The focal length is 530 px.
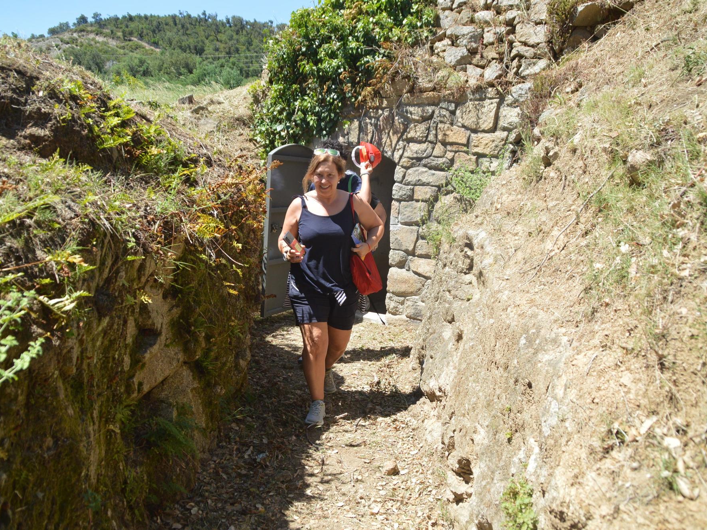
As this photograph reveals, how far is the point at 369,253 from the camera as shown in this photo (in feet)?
12.6

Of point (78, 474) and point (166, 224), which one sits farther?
point (166, 224)

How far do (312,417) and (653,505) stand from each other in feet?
8.49

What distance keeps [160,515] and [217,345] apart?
3.41ft

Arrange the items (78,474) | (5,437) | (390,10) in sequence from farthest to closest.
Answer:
1. (390,10)
2. (78,474)
3. (5,437)

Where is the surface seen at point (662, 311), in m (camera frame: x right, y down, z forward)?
(1.15, 0.17, 1.95)

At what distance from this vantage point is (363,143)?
4.75 metres

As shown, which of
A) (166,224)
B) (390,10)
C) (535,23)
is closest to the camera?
(166,224)

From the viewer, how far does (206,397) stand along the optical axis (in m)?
3.35

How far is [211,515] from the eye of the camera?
9.30 feet

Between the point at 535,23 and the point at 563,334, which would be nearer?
the point at 563,334

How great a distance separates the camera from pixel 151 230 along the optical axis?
8.43ft

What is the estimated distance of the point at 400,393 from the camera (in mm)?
4540

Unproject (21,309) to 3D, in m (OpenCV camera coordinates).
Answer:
(-1.08, 0.14, 1.76)

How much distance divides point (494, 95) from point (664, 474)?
15.9 ft

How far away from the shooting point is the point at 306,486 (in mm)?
3179

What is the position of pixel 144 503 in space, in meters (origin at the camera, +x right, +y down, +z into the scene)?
(-1.00, 1.14, 2.59)

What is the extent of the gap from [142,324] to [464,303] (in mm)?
2208

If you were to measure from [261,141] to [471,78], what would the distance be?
297 centimetres

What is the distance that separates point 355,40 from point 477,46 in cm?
150

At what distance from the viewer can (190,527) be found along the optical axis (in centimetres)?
271

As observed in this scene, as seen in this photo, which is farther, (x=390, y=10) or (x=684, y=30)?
(x=390, y=10)

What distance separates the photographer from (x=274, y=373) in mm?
4697
